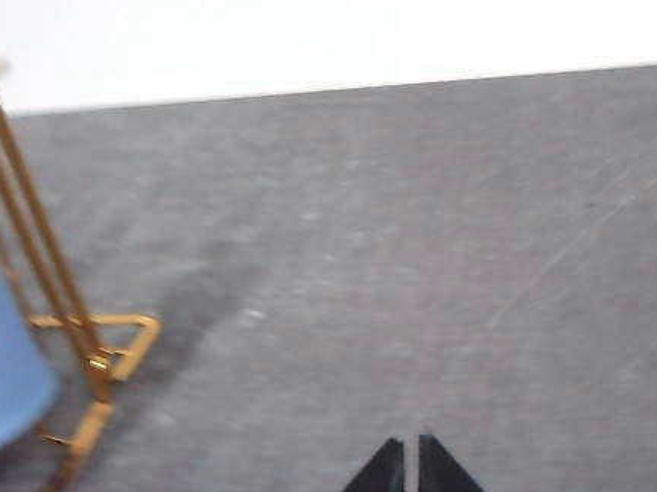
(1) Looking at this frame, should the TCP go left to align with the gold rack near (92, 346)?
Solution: yes
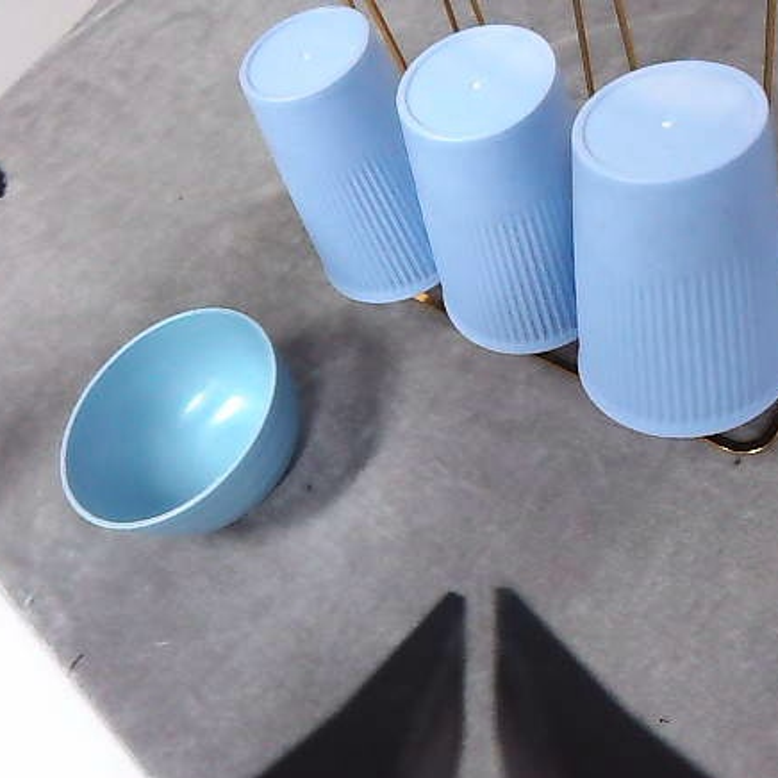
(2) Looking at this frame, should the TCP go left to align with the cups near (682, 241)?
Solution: no
